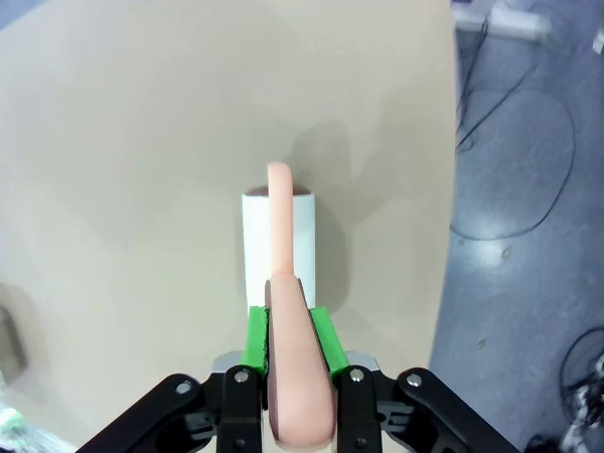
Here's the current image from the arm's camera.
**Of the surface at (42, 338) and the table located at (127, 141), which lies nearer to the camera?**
The table located at (127, 141)

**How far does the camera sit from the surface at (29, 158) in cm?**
30.8 cm

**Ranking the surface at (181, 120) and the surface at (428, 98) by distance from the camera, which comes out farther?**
The surface at (181, 120)

